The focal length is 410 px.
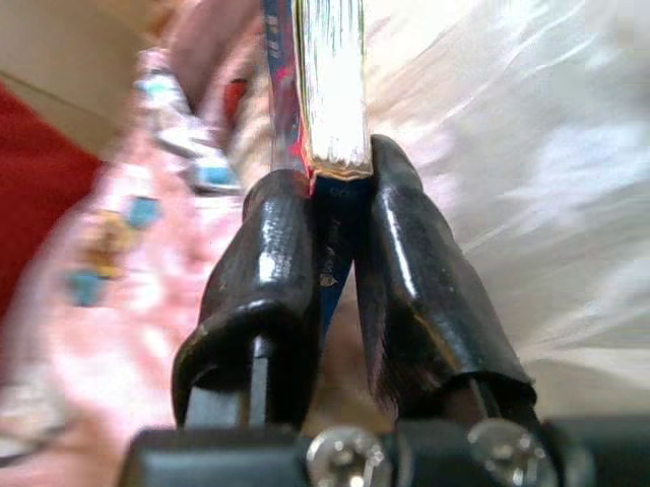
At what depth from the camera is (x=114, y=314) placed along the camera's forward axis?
0.360 metres

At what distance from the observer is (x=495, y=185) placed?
0.169 m

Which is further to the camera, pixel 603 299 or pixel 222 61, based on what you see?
pixel 222 61

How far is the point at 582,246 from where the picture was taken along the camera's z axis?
138 mm

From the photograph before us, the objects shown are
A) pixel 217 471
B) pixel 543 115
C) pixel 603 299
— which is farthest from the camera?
pixel 543 115

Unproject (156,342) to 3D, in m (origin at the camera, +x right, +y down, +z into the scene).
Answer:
(-0.123, 0.077, 0.303)

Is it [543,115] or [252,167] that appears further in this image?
[252,167]

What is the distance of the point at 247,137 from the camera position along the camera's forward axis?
0.386 metres

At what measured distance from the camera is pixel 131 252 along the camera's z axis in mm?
378

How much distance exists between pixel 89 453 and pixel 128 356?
0.235 ft

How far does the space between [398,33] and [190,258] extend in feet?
0.745

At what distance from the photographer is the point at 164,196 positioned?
375mm

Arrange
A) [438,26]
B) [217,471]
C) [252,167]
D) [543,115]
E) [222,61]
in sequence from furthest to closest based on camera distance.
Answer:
[222,61], [252,167], [438,26], [543,115], [217,471]

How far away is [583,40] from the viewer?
169 millimetres

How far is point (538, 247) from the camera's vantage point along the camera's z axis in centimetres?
14.7

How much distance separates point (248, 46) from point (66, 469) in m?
0.435

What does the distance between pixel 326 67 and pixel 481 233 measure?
0.362 feet

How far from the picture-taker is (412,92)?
23.6cm

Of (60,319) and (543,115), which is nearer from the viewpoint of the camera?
(543,115)

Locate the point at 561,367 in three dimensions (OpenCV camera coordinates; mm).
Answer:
(76, 41, 128)

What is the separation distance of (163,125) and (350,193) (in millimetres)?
420

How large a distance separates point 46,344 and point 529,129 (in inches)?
18.28

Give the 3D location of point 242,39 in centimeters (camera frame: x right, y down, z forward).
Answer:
(-9.1, -22.8, 46.0)
